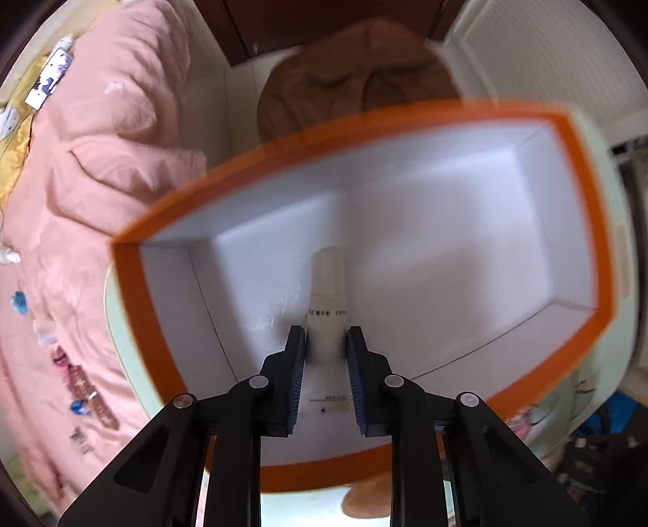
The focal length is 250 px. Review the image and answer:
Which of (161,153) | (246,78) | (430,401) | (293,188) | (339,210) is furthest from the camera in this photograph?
(246,78)

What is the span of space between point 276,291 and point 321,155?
0.079m

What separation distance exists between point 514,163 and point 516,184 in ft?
0.055

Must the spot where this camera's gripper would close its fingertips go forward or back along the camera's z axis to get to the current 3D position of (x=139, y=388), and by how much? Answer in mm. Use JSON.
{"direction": "forward", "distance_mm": 24}

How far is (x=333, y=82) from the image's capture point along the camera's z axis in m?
0.416

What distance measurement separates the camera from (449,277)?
137 millimetres

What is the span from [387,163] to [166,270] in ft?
0.430

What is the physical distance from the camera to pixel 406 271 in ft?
0.450

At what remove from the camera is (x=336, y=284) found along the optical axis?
0.429ft

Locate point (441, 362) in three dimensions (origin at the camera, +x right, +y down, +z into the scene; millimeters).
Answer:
(77, 58, 139)

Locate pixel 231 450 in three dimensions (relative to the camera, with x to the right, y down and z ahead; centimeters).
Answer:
(-2.4, 4.7, 5.0)

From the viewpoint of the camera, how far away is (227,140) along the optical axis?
623 mm

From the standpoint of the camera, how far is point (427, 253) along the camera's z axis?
13.6 centimetres

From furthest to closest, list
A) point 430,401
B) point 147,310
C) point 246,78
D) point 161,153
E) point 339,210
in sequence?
1. point 246,78
2. point 161,153
3. point 339,210
4. point 147,310
5. point 430,401

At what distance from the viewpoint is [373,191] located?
0.136 metres

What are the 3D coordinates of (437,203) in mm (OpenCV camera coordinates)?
(69, -41, 135)

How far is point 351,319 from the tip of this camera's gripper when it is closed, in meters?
0.021

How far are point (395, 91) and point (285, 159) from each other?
1.654 feet

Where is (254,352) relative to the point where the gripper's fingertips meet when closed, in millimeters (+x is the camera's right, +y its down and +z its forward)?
(-40, 13, 10)

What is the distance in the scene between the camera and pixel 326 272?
133 millimetres

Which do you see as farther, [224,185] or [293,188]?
[293,188]

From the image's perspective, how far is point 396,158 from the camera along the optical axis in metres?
0.119

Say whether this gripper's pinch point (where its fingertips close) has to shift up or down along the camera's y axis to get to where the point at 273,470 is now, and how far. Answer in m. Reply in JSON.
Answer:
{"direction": "down", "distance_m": 0.057}

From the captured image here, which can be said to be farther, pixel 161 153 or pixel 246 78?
pixel 246 78

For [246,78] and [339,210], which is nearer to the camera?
[339,210]

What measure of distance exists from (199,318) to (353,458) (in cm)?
10.8

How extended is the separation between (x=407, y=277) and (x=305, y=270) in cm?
5.8
